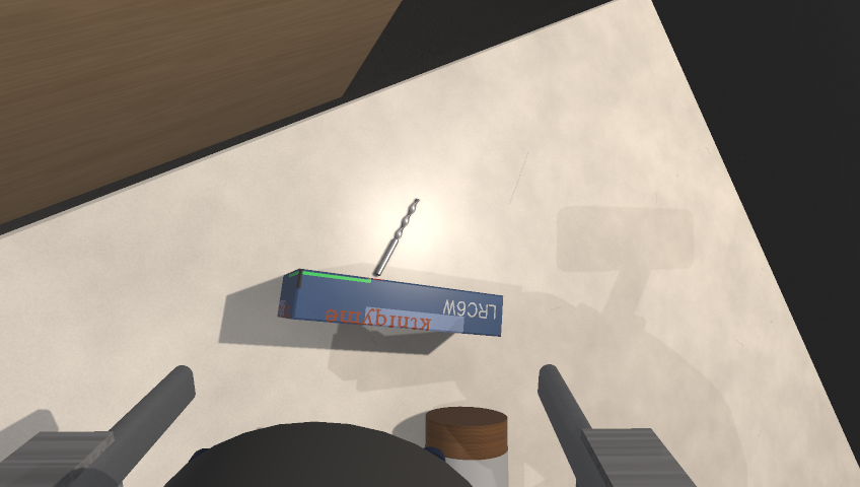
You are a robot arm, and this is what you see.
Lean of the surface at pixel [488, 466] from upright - 89°
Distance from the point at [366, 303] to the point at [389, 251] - 57 millimeters
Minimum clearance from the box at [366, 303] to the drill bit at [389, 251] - 6 millimeters
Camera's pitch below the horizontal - 62°
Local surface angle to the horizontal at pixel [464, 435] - 33°
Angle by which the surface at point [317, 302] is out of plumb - 90°
